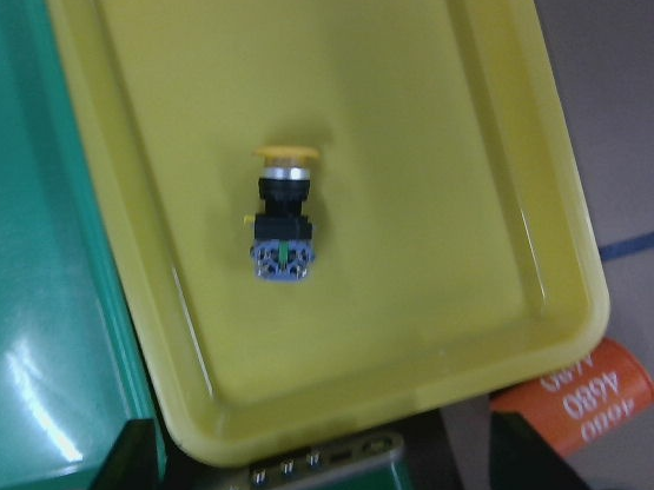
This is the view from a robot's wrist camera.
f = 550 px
Would moving the gripper 6.9cm in its pointing direction leave it still before the orange cylinder at [581, 401]?
yep
Tool tip moves 30cm along its heading. Still short of the green tray at [24, 379] afterwards?
nope
To grab the orange cylinder at [581, 401], do I steer left or right? Use a full sentence.
In this image, the orange cylinder at [581, 401] sits on the gripper's right.
How much lateral travel brings the tool tip in line with the green tray at [24, 379]? In cm, please. Use a full sentence.
Measured left/right from the fingertips, the green tray at [24, 379] sits 16.4cm to the left.
